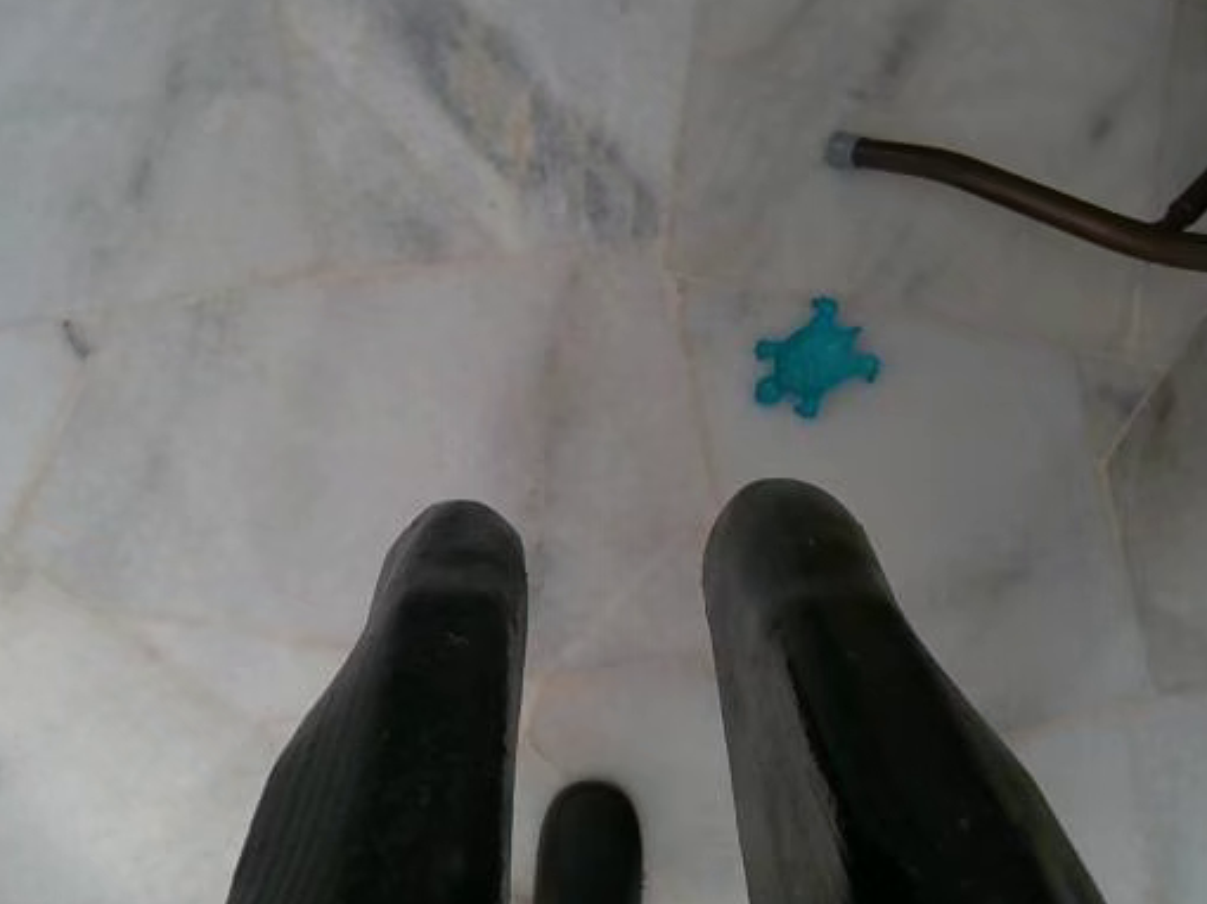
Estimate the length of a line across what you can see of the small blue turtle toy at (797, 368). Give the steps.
Physical span ≈ 9.0 cm
Edges: (756, 394), (861, 330)
Span in pixels = √((861 - 756)² + (394 - 330)²) = 123 px
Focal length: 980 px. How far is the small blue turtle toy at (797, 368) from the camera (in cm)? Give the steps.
Depth = focal length · physical span / span in pixels = 980 · 9.0 / 123 = 71.7 cm
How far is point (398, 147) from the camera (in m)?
0.710
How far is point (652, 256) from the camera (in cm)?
71.0
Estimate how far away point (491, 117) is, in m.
0.718
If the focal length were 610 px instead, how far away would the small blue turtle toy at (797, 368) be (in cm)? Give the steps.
Depth = focal length · physical span / span in pixels = 610 · 9.0 / 123 = 44.6 cm
